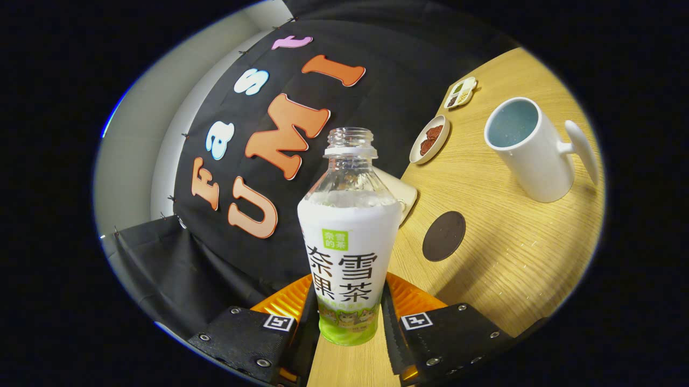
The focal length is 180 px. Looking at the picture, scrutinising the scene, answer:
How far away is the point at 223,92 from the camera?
0.63 metres

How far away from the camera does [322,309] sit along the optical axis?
10.3 cm

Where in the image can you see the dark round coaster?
(443,236)

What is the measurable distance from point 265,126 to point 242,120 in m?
0.16

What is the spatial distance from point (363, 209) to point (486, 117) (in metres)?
0.40

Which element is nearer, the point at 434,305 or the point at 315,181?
the point at 434,305

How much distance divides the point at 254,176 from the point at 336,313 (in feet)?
2.49

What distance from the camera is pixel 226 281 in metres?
0.70

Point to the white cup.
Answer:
(530,148)

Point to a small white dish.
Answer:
(429, 139)

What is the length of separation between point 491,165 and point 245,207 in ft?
3.01

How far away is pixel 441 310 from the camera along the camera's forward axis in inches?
2.56

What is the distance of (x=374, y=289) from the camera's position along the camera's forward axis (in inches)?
3.75

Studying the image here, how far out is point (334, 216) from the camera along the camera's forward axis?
0.08 m

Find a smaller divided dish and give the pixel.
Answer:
(461, 92)

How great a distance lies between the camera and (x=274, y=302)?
86 mm

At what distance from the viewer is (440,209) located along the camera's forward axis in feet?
1.04

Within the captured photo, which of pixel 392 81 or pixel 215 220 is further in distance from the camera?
pixel 215 220

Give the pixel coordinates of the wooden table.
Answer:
(517, 258)

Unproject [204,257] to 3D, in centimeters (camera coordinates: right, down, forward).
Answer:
(-86.8, 39.6, 73.5)

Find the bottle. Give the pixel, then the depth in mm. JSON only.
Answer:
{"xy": [347, 242], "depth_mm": 79}

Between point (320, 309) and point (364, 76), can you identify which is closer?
point (320, 309)

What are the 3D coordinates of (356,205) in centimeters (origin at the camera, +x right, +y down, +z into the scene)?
(0.3, 0.2, 7.8)
